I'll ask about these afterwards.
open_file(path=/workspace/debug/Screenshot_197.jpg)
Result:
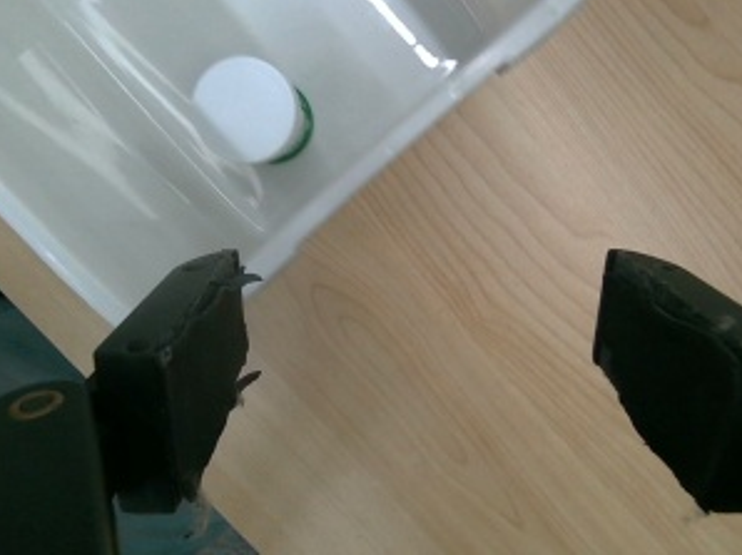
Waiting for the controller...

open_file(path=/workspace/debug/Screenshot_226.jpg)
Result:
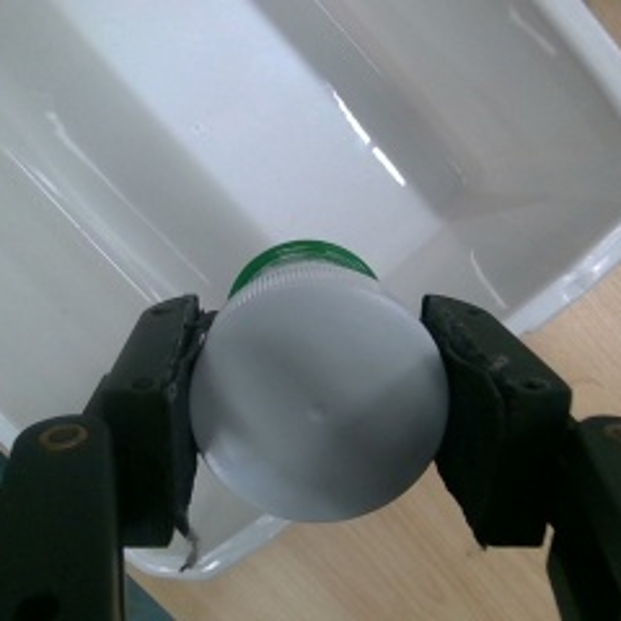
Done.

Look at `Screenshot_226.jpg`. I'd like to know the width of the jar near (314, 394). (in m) About 0.039 meters.
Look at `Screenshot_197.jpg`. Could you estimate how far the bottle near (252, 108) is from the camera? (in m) About 0.209 meters.
